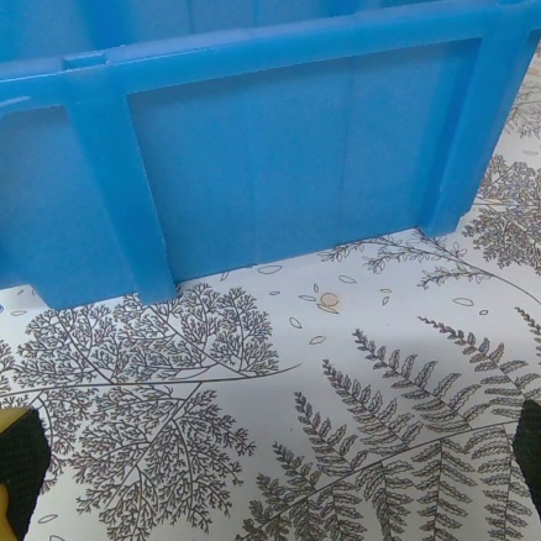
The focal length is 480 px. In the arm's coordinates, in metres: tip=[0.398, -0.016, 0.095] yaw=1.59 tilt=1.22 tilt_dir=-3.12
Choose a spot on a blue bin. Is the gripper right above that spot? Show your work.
Blue bin: at (248, 134)
Going straight down, the gripper lands at: (287, 539)
Error right in the image ≈ -0.009 m
Error up in the image ≈ 0.105 m
Image right, in the arm's axes = (cos(yaw), sin(yaw)) = (cos(1.59), sin(1.59)) = (-0.019, 1.000)
Image up, in the arm's axes = (-sin(yaw), cos(yaw)) = (-1.000, -0.019)
Move = error right × image right + error up × image up = -0.009 × (-0.019, 1.000) + 0.105 × (-1.000, -0.019) = (-0.105, -0.011) m
Goal = tip + move = (0.398, -0.016) + (-0.105, -0.011) = (0.293, -0.027) m
Length of the move = √((-0.105)² + (-0.011)²) = 0.106 m
Lined up (within 0.02 m)? 0.106 ≥ 0.02, so no
